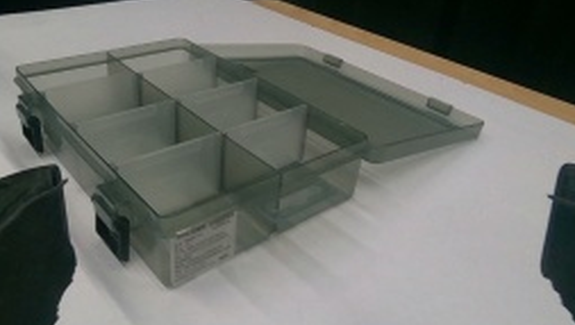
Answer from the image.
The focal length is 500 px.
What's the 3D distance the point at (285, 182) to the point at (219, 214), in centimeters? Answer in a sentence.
distance from the point at (285, 182) to the point at (219, 214) is roughly 4.0 cm
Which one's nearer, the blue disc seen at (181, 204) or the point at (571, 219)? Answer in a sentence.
The camera can't see the blue disc from here.
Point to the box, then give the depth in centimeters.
(198, 151), 25.6 cm
